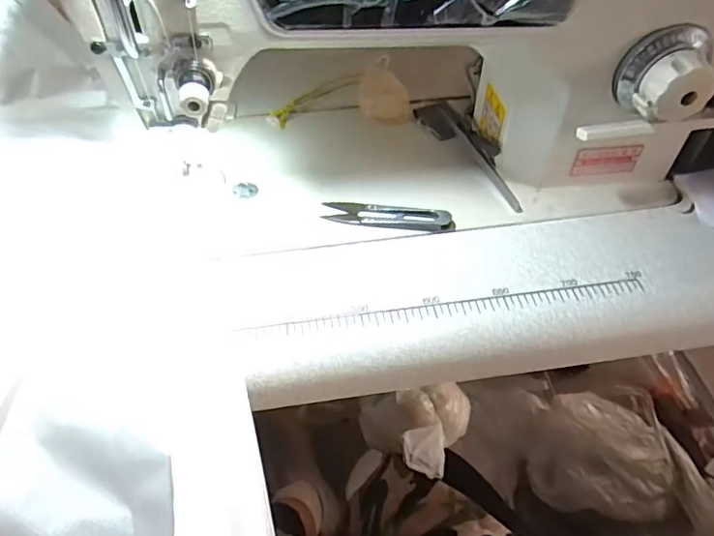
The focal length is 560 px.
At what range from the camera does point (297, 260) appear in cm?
41.2

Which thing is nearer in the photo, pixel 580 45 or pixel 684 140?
pixel 580 45

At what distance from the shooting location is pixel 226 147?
487mm

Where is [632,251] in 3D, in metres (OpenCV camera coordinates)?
(0.203, -0.012, 0.414)

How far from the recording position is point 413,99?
0.550 meters

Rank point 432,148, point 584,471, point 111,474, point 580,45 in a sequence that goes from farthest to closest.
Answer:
1. point 584,471
2. point 432,148
3. point 580,45
4. point 111,474

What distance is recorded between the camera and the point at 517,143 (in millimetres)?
438

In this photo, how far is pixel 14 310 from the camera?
315 millimetres

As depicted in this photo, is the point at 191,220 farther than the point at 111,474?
Yes

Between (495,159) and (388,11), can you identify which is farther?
(495,159)

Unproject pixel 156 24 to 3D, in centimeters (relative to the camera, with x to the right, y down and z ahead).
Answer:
(-11.7, -14.1, 32.6)

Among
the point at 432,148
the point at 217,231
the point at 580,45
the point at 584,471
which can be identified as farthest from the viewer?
the point at 584,471

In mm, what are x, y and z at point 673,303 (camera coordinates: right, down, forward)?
(218, 24, 387)

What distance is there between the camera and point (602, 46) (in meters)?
0.372

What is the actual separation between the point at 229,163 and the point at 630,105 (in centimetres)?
31.2

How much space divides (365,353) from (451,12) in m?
0.217

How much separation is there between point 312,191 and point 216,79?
129 millimetres

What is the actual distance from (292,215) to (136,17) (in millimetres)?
174

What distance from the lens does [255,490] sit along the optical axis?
29.3 cm

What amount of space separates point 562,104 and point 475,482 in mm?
370

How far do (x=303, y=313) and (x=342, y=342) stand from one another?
3.4 cm

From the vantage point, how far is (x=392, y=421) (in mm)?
539

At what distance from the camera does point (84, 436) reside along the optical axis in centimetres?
30.2
